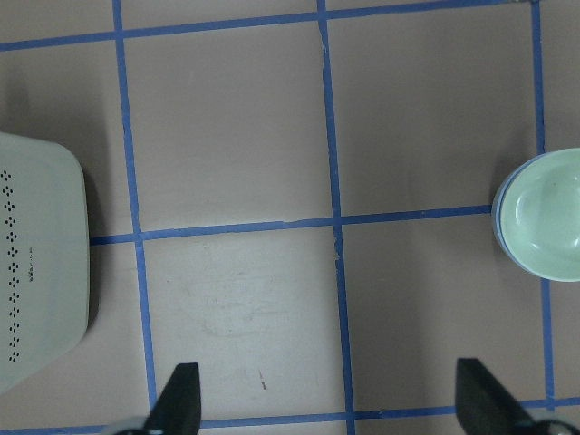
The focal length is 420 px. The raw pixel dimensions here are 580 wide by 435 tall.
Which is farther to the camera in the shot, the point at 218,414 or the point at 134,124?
the point at 218,414

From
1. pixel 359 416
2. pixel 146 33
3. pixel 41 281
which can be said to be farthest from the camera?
pixel 359 416

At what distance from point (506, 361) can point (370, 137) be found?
12.59 inches

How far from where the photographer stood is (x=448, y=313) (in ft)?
1.680

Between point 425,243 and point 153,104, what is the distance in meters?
0.357

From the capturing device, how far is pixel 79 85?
49.0 cm

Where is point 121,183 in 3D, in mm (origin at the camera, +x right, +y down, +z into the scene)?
(-209, -39, 504)

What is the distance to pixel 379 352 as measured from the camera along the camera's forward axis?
52.0 cm

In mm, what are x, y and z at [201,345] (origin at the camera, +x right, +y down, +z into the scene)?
(-119, 161, 525)

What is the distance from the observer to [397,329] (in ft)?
1.694

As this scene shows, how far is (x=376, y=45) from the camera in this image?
18.64 inches

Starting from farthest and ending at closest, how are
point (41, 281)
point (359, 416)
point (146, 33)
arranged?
point (359, 416), point (146, 33), point (41, 281)

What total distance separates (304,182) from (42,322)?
1.013ft

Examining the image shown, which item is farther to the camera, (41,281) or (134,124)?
(134,124)

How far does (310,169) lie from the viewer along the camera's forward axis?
0.494 metres

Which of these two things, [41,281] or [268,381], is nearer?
[41,281]

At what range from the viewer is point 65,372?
0.533m

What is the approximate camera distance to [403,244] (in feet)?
1.651

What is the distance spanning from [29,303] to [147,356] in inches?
6.73

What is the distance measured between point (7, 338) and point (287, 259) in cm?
28.5

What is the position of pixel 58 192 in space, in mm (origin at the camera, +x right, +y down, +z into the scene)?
(-252, -25, 446)

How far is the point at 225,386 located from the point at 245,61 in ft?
1.291

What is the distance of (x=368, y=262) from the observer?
0.507 meters
